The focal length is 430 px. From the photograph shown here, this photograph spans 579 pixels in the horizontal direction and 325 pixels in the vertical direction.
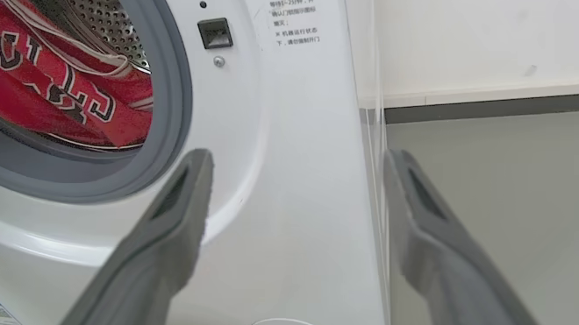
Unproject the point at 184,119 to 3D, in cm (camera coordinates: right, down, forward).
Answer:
(-9.2, -3.8, 37.7)

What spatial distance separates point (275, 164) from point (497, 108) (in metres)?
0.757

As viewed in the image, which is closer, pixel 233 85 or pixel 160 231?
pixel 160 231

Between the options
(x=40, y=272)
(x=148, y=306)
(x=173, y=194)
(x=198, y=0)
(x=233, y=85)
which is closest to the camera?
(x=148, y=306)

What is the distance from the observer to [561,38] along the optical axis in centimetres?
82.1

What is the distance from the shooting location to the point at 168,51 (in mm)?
331

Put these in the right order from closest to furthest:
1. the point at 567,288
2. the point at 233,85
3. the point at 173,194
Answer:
the point at 173,194, the point at 233,85, the point at 567,288

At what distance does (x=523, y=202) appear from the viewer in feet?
2.470

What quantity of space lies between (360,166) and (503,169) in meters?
0.594

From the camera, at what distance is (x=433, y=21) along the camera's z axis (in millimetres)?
858

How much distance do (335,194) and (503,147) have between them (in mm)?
641

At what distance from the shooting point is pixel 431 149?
92.4 cm

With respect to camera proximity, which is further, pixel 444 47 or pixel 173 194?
pixel 444 47

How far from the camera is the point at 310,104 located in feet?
1.044

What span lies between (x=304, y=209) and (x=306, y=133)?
84 mm

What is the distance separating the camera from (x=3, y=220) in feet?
1.716

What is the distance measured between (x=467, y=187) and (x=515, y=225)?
0.382ft

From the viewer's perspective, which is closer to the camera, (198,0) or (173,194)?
(173,194)

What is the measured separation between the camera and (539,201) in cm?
74.6

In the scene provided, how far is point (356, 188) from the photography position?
1.192ft

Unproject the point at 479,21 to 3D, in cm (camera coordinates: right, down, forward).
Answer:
(37.6, -28.1, 83.5)

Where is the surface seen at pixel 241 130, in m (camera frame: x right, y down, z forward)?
(-0.041, -0.028, 0.367)
